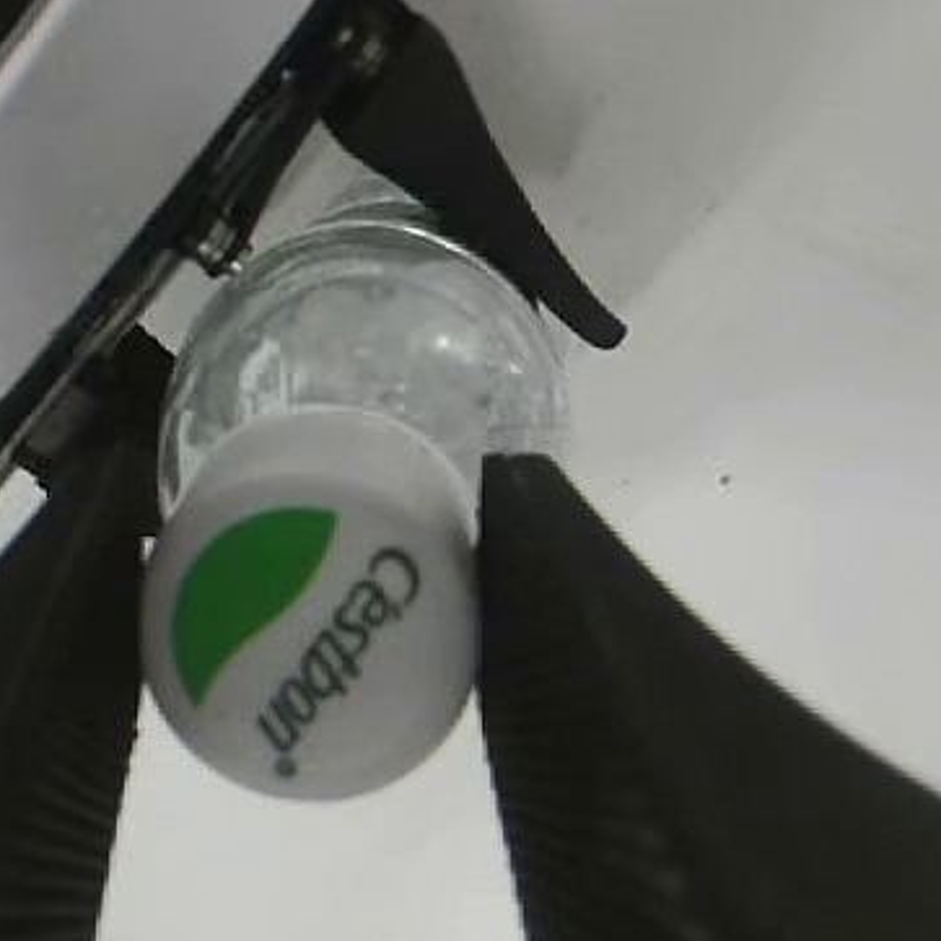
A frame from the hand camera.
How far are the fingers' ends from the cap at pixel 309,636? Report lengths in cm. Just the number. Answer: 1.7
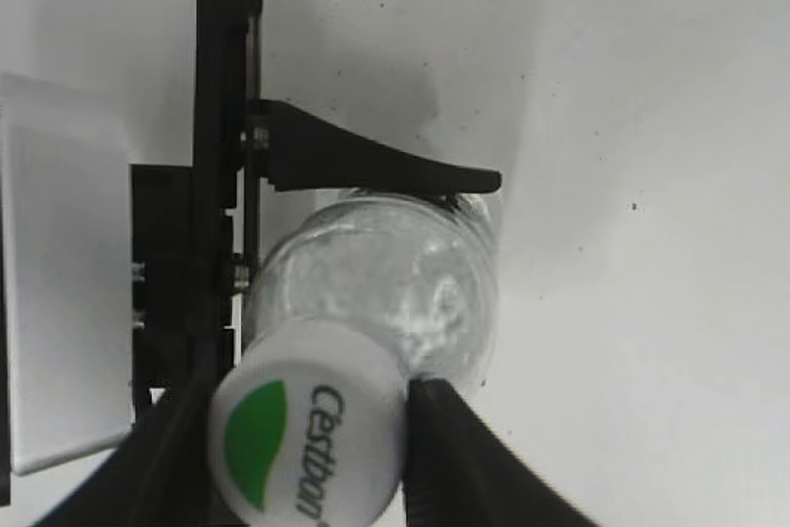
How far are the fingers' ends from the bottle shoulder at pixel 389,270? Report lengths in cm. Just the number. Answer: 5.8
